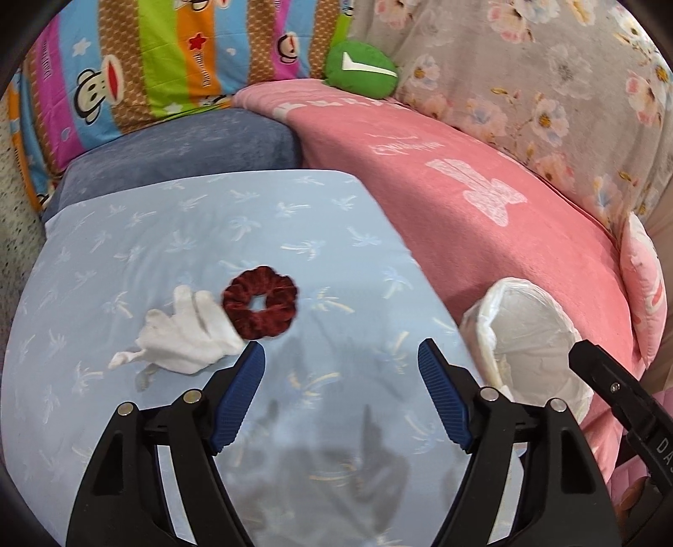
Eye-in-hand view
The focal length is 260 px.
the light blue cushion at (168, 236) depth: 30 cm.
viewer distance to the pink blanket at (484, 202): 44 cm.
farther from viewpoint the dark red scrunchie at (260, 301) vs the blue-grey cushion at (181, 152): The blue-grey cushion.
